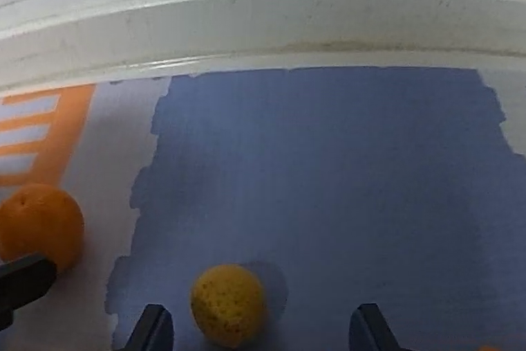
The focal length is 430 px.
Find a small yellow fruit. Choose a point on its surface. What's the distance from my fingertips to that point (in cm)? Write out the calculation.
Where the fingertips would meet: pixel (264, 316), depth ≈ 12.9 cm
Small yellow fruit: pixel (228, 306), depth ≈ 13.2 cm
Ahead = object depth - fingertip depth = 13.2 - 12.9 = 0.3 cm
Right of the fingertips ≈ -1.1 cm
Down from the fingertips ≈ -0.3 cm
Total distance = √(ahead² + right² + down²) = √(0.3² + (-1.1)² + (-0.3)²) = 1.2 cm
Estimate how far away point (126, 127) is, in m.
0.227
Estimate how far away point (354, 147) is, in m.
0.201
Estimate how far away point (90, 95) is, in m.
0.248
